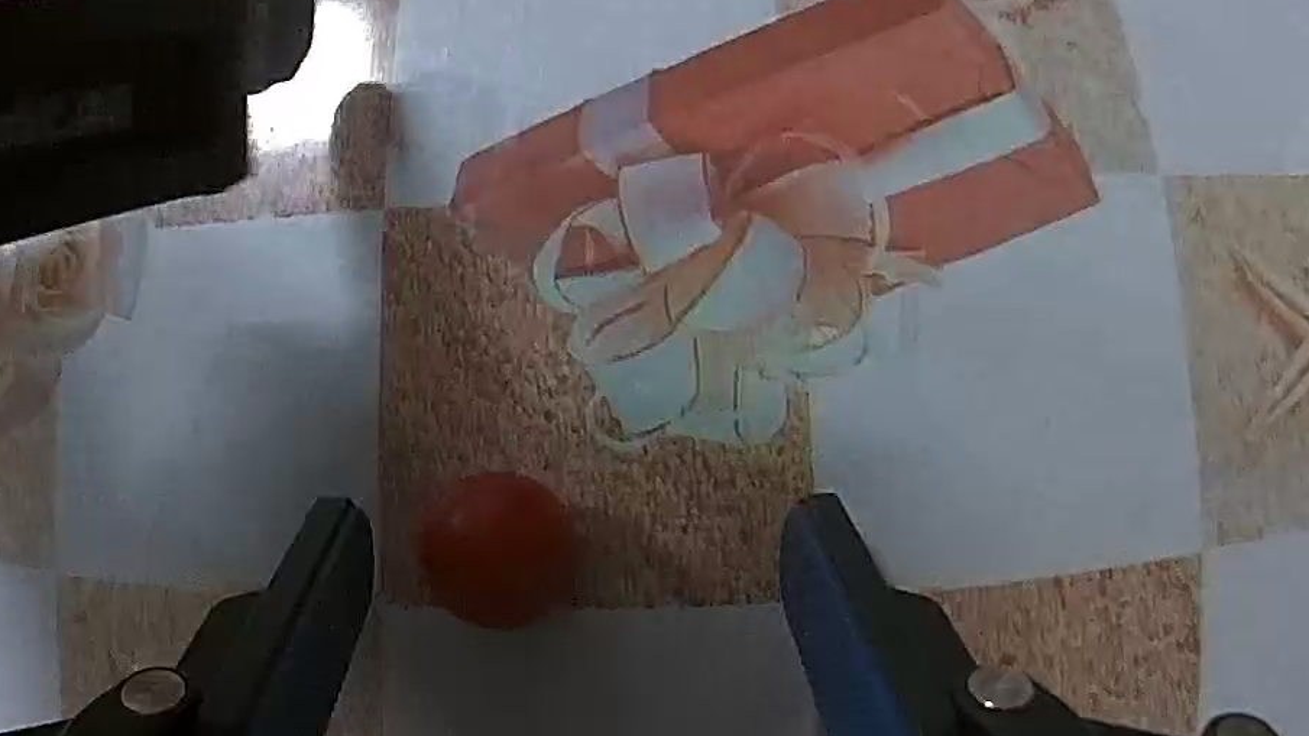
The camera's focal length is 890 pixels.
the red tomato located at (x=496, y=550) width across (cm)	2
